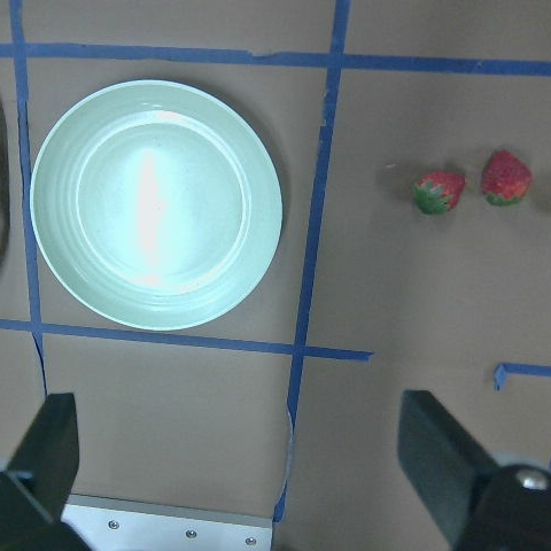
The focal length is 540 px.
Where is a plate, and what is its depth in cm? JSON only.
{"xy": [157, 195], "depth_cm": 42.9}
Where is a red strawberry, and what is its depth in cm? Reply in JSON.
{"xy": [506, 177], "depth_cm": 37.7}
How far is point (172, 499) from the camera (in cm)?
54.2
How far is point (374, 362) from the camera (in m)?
0.465
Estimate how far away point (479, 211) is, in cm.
41.3
